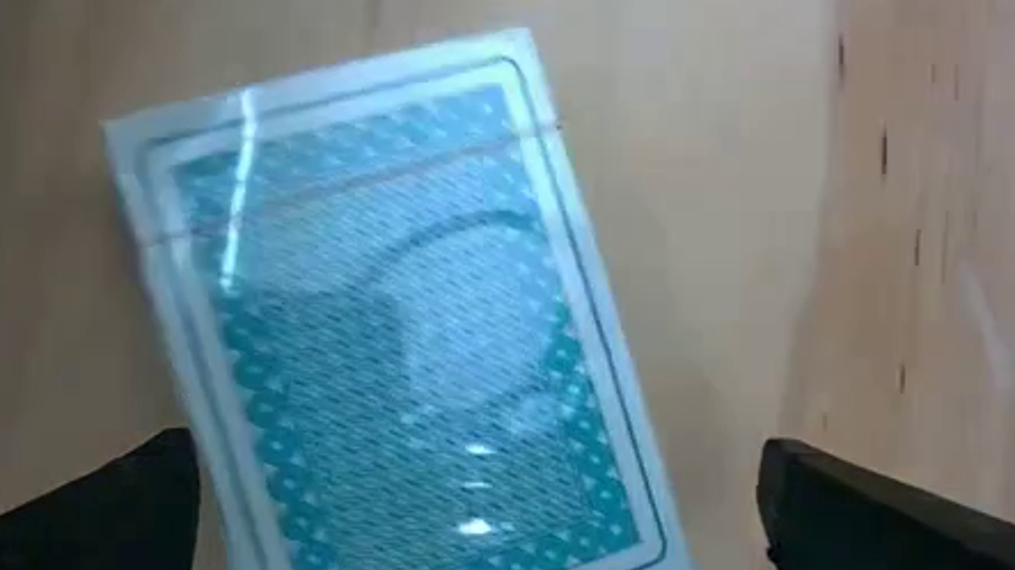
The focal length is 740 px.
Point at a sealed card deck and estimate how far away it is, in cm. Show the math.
Pixel: (399, 353)
Edges: (193, 431), (615, 308)
Size in the image = sqrt((615 - 193)**2 + (431 - 308)**2) = 440 px
Physical size ~ 6.3 cm
Depth = focal length * physical size / size in the image = 740 * 6.3 / 440 = 10.6 cm
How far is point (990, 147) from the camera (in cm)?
14.8
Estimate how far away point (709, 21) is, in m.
0.138
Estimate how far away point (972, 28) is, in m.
0.149
